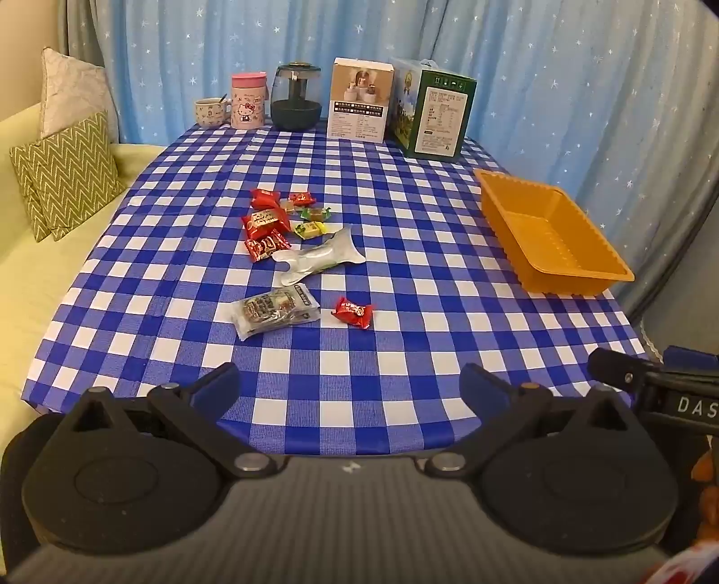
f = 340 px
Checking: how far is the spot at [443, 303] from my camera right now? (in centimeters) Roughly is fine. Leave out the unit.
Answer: 38
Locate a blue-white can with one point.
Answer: No blue-white can visible
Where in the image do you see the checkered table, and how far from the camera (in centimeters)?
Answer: [405, 216], 51 centimetres
